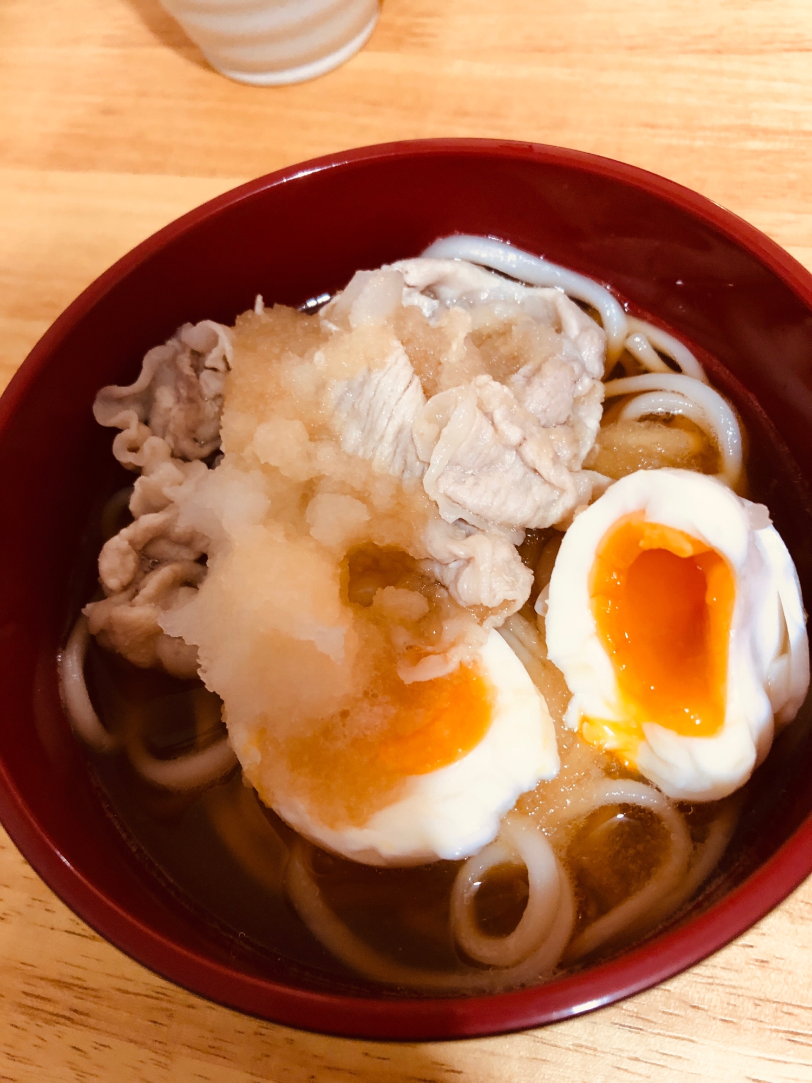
**Question:** Width of the egg yolk @ <661, 631> please. I need it in centimeters. Answer in JSON.
**Answer:** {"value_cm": 2.3}

**Question:** How far from the boiled pork belly slice @ <497, 460> is the soft-boiled egg half @ <446, 765> (centimeters)? Answer in JSON.
**Answer:** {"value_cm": 5.5}

**Question:** I want to know how far the soft-boiled egg half @ <446, 765> is from the camera. I need it in centimeters. Answer in JSON.
**Answer:** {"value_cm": 17.4}

**Question:** Compute the depth of the boiled pork belly slice @ <497, 460> in camera coordinates. I need it in centimeters. Answer in JSON.
**Answer:** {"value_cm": 18.6}

